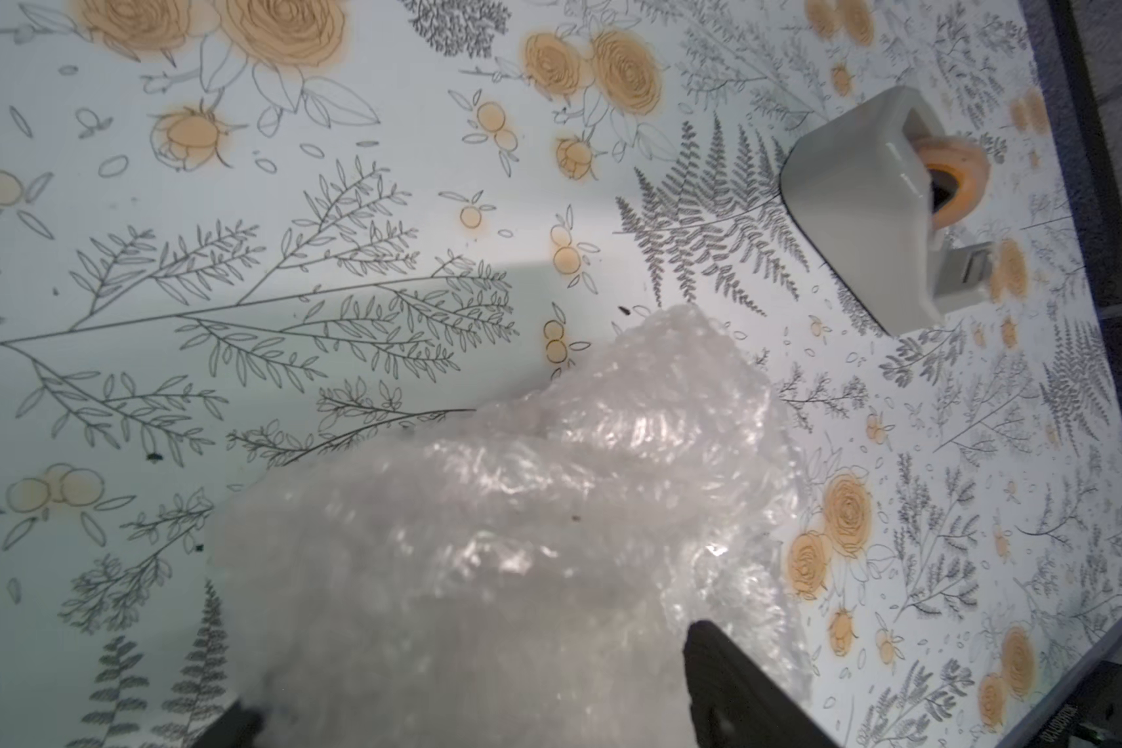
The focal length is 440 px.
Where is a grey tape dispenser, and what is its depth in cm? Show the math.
Pixel: (857, 205)
Endpoints: (837, 117), (946, 314)
Apparent size = sqrt((946 - 837)**2 + (314 - 117)**2) = 225 px
Actual size ~ 11.7 cm
Depth = focal length * actual size / apparent size = 440 * 11.7 / 225 = 22.9 cm
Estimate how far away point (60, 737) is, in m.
0.108
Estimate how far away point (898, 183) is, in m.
0.206
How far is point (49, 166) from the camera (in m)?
0.120
